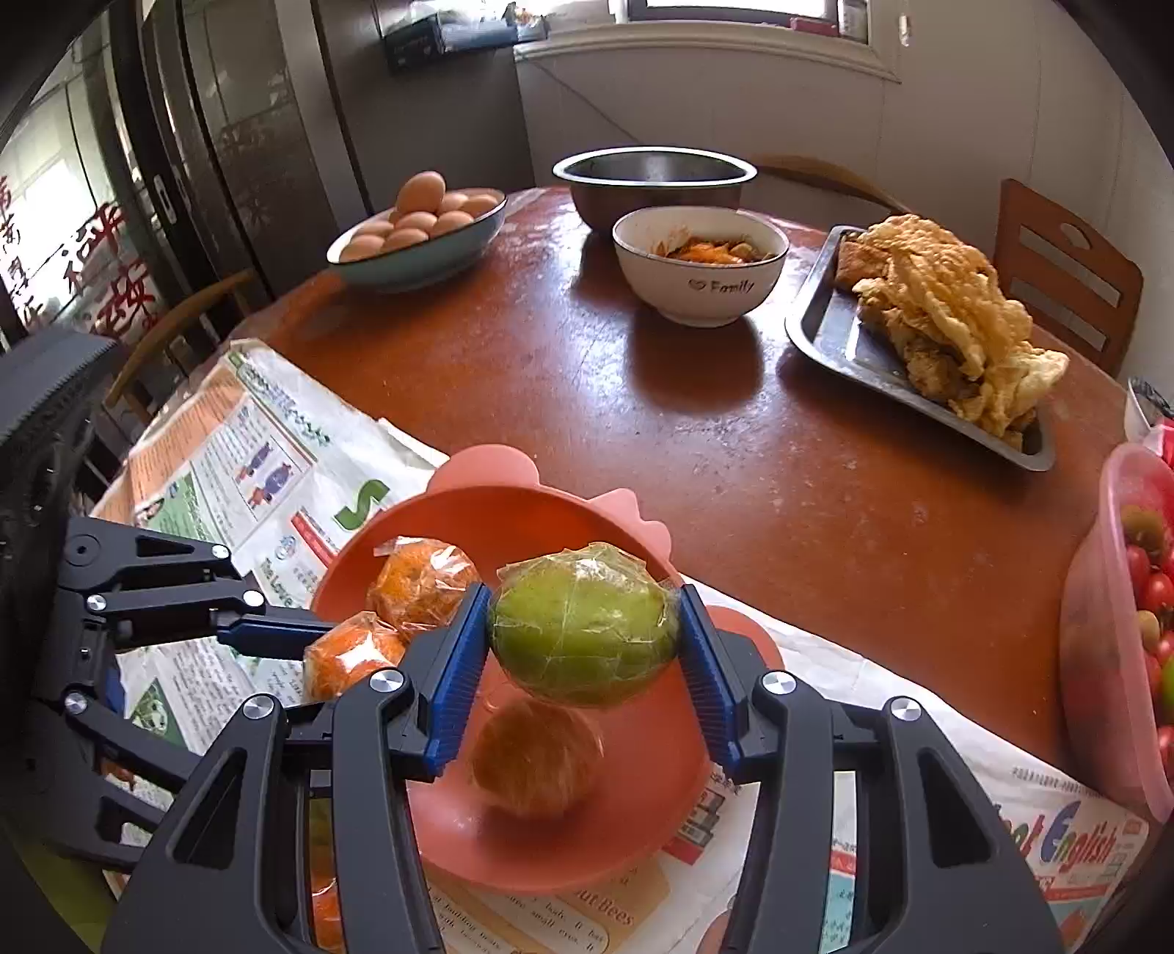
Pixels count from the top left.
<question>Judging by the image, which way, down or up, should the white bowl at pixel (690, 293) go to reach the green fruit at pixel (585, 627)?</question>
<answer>Down.</answer>
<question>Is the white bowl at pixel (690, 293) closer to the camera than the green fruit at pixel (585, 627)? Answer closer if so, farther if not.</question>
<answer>Farther.</answer>
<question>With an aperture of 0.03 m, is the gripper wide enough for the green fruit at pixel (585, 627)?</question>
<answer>No.</answer>
